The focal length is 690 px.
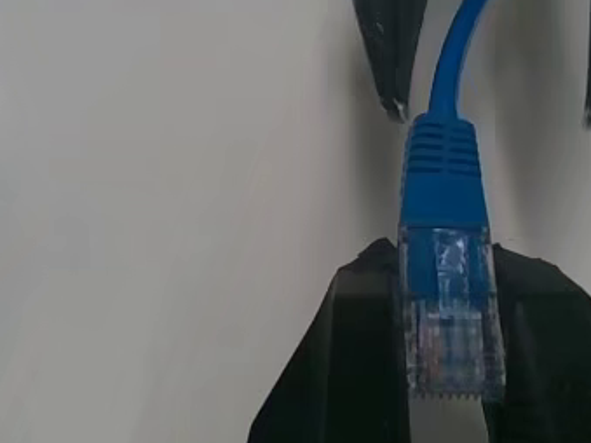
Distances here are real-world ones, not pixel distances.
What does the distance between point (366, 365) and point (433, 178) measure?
34mm

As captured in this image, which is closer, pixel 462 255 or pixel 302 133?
pixel 462 255

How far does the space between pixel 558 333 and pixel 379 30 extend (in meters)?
0.060

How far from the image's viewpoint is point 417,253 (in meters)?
0.085

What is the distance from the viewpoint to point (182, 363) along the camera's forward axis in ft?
0.536

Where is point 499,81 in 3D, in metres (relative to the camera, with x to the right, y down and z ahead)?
(0.057, -0.039, 0.186)

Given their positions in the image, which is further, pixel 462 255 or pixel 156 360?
pixel 156 360

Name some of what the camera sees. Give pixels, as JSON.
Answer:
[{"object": "thin light-blue ethernet cable", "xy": [447, 295]}]

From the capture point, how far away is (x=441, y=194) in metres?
0.092

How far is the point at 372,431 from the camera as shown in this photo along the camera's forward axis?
6.3cm

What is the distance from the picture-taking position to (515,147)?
17.1 centimetres

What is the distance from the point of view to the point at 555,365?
67 millimetres

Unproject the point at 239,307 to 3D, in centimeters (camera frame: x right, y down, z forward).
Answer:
(-1.3, 2.1, 16.8)

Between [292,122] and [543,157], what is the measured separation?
7.4 centimetres

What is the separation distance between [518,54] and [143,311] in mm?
124

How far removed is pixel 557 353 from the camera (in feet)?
0.225

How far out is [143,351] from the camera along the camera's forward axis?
0.555 ft
